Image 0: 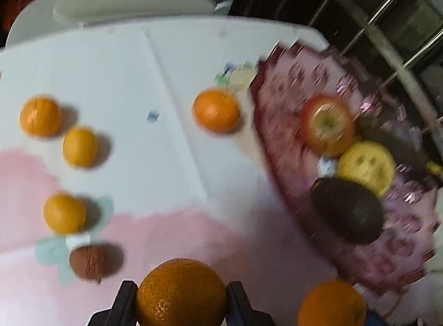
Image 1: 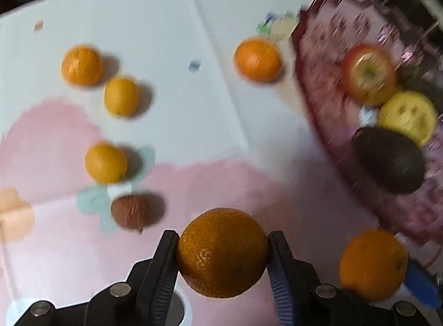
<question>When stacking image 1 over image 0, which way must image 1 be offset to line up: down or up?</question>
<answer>down</answer>
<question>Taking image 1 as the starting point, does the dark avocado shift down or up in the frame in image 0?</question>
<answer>down</answer>
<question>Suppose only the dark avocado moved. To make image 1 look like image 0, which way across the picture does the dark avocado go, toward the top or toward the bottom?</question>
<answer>toward the bottom</answer>
